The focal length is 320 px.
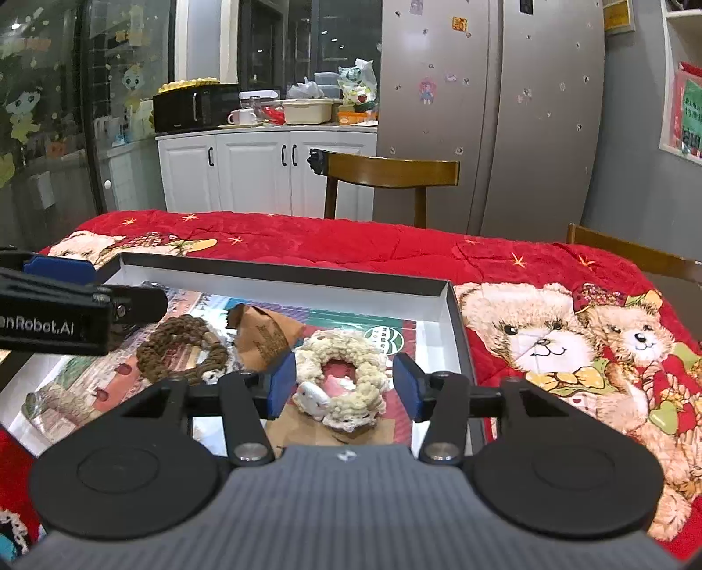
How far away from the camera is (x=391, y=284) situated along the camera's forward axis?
0.848 ft

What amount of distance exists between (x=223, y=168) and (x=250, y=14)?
3.905 ft

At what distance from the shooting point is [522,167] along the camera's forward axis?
109.3cm

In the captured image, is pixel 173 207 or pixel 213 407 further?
pixel 173 207

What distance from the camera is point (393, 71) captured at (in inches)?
39.78

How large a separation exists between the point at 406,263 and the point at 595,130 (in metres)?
1.25

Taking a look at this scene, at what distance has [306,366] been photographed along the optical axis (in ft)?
0.63

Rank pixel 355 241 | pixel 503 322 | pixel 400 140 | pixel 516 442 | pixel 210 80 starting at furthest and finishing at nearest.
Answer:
pixel 210 80
pixel 400 140
pixel 355 241
pixel 503 322
pixel 516 442

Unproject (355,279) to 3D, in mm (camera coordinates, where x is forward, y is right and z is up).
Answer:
(261, 6, -1)

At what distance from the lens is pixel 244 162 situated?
1.64 meters

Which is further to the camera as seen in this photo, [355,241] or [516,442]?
[355,241]

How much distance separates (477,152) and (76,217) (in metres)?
1.99

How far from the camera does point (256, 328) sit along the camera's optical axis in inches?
7.54

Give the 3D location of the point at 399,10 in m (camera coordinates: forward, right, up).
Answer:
(0.877, 0.190, 0.971)

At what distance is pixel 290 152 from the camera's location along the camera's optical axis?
1.58 metres

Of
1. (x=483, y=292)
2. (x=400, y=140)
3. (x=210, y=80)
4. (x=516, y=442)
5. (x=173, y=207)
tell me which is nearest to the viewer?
(x=516, y=442)

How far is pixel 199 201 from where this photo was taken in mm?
1816

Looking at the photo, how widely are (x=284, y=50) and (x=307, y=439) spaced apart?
7.465 ft

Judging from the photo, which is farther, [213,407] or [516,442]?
[213,407]

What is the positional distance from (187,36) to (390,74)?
5.555 feet

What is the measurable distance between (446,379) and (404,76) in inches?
47.72

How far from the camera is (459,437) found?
0.200 feet

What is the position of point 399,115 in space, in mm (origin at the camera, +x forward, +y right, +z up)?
(1098, 194, 604)
